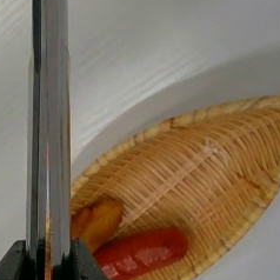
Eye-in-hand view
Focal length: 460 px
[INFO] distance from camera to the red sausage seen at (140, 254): 31.1 cm
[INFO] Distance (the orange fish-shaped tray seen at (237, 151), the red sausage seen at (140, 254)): 9.3 cm
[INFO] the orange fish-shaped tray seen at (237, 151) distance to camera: 31.3 cm
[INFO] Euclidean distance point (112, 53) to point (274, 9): 9.8 cm
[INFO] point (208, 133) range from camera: 30.7 cm
